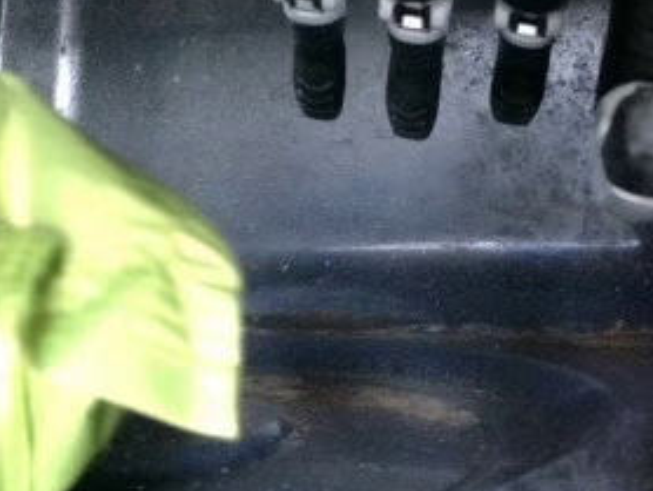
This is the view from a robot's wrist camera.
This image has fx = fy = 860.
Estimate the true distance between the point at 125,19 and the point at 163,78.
About 2.7 cm apart.
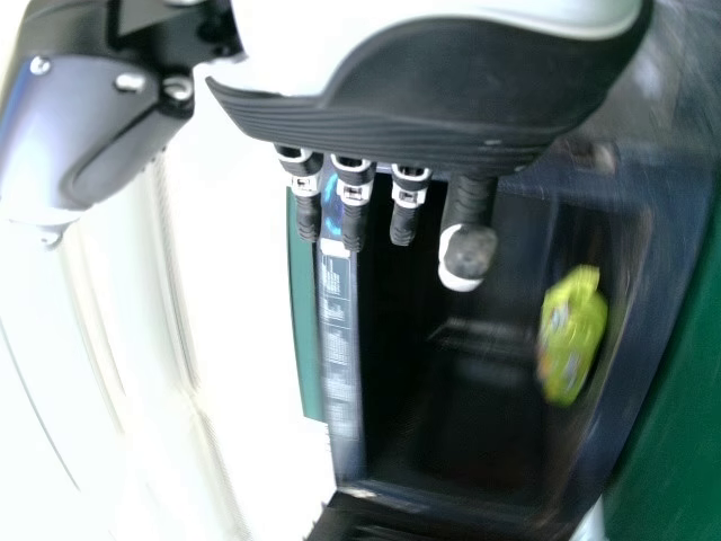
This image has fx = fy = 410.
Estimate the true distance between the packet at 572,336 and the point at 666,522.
About 13.7 cm apart.
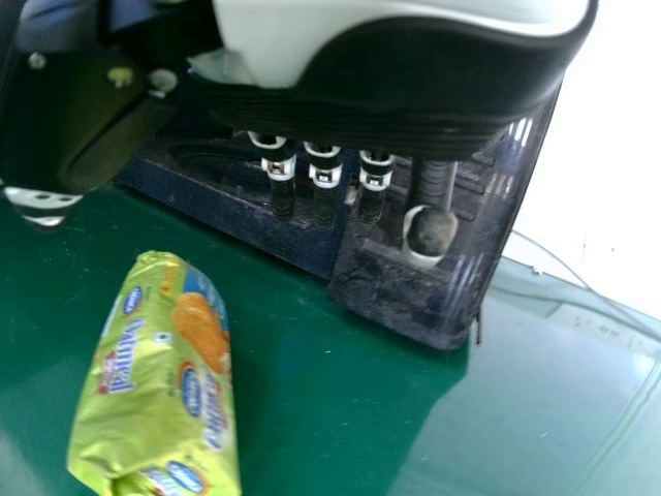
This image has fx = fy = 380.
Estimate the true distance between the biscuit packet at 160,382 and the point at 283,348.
About 11.9 cm apart.
